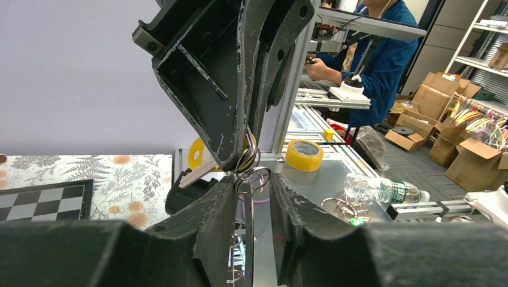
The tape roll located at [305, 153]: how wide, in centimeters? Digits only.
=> 10.3
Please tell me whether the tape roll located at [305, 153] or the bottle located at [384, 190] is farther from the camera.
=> tape roll
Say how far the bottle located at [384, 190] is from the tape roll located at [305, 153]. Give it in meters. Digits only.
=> 0.228
